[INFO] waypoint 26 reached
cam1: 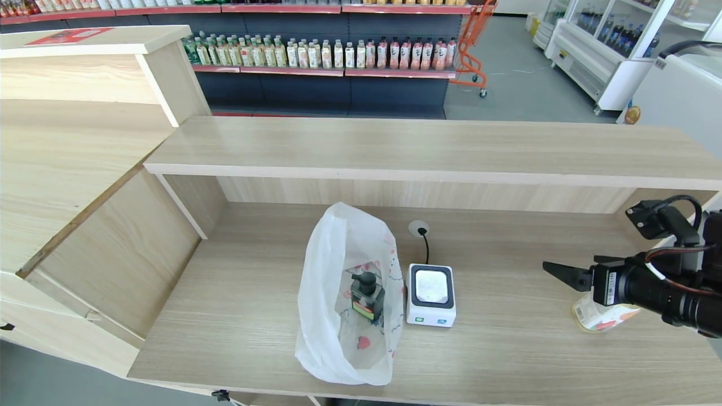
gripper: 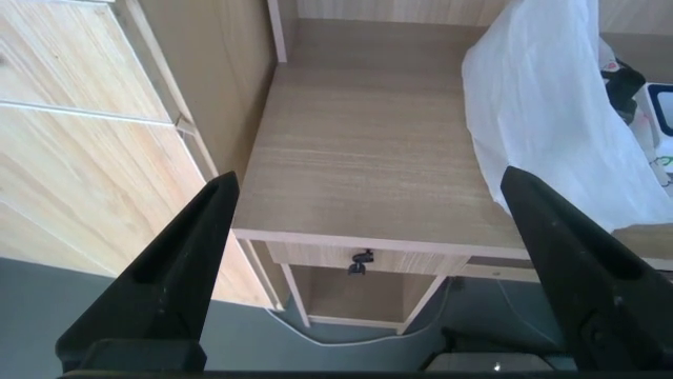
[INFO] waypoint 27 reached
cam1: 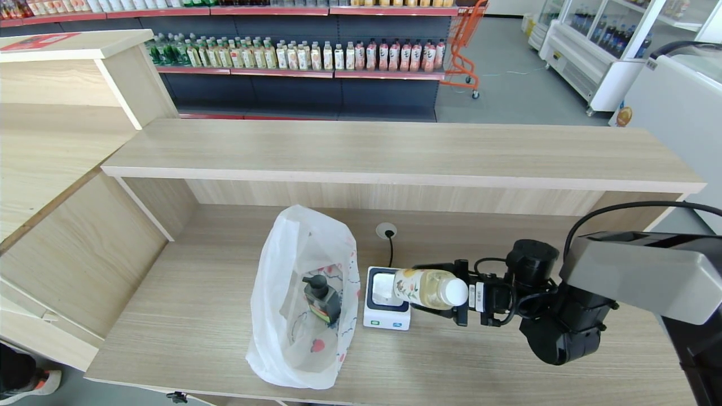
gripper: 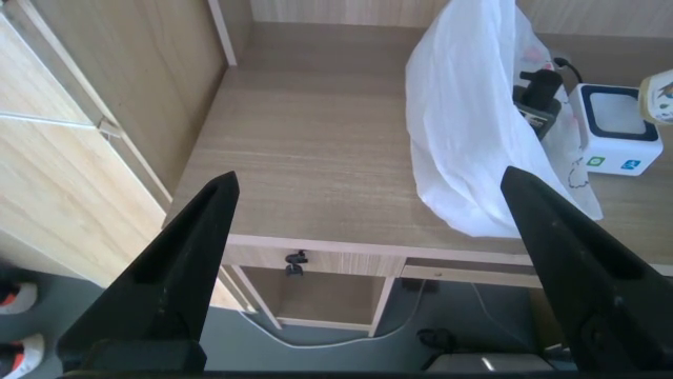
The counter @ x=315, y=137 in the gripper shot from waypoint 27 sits 20 inches from the camera.
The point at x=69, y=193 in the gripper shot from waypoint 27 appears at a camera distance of 20 inches.
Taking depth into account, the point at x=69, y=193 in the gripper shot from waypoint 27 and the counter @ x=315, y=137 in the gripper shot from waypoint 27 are 15 inches apart.
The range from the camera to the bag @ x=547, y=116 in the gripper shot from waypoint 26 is 14 inches.
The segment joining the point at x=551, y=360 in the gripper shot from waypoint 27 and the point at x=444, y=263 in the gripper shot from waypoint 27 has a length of 30 inches.
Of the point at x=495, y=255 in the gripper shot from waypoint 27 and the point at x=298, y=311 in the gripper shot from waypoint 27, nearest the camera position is the point at x=495, y=255 in the gripper shot from waypoint 27.
